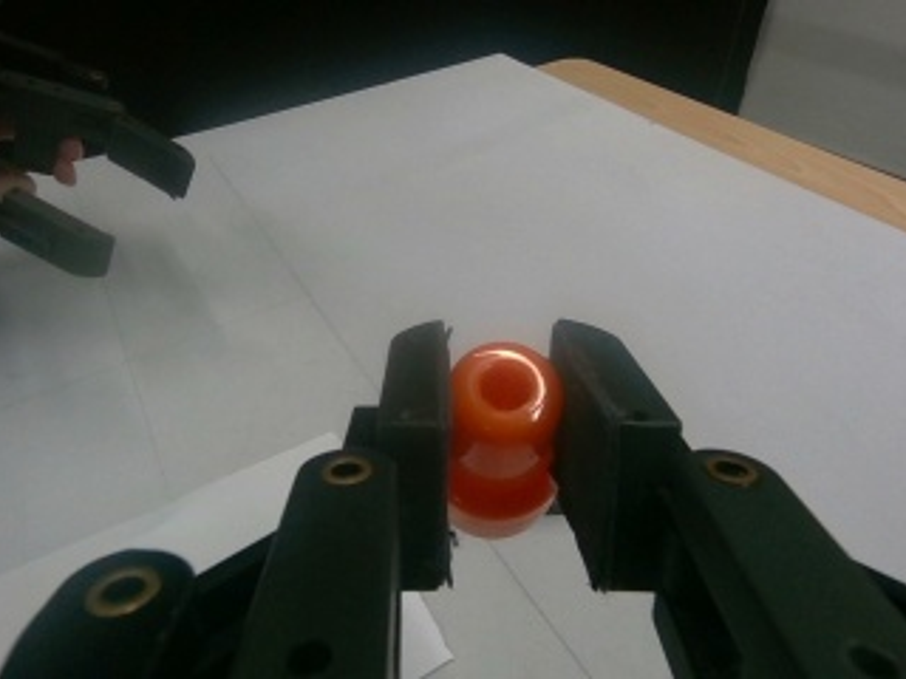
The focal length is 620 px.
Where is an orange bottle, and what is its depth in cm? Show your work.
Location: (508, 394)
Edges: (503, 536), (507, 344)
Size in the image = sqrt((507 - 503)^2 + (536 - 344)^2) = 192 px
Actual size: about 3.0 cm
Depth = focal length * actual size / size in the image = 620 * 3.0 / 192 = 9.7 cm
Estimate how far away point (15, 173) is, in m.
0.298
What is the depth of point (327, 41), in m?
0.629
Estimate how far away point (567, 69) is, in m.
0.592
